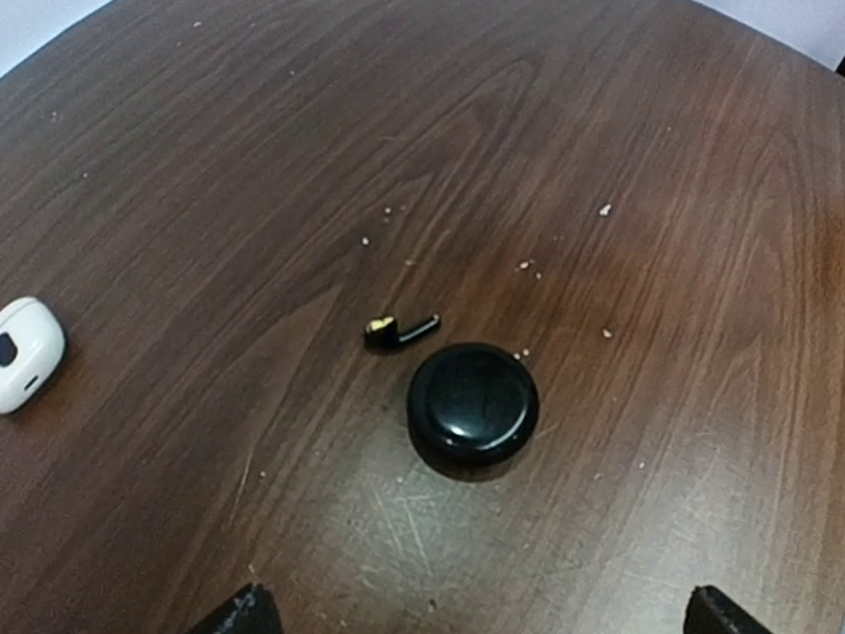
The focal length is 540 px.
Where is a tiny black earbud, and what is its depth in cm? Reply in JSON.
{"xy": [385, 337], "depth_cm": 21.7}
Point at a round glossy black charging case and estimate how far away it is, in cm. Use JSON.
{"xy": [474, 406], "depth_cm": 19.7}
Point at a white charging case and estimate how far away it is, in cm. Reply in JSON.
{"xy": [13, 356], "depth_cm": 17.6}
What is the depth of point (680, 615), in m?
0.177
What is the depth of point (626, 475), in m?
0.204
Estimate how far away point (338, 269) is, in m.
0.239
